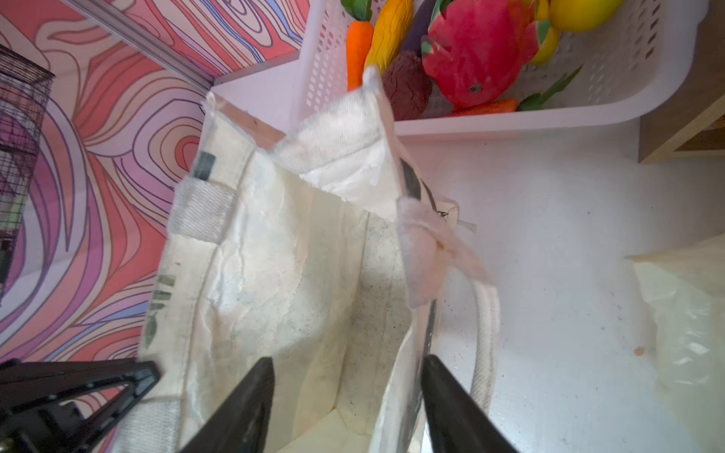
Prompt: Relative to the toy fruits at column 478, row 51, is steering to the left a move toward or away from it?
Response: away from

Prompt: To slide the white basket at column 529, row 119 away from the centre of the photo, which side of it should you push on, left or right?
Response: left

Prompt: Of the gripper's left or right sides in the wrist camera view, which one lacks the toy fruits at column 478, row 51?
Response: left

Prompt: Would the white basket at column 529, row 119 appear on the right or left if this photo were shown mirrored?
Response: left

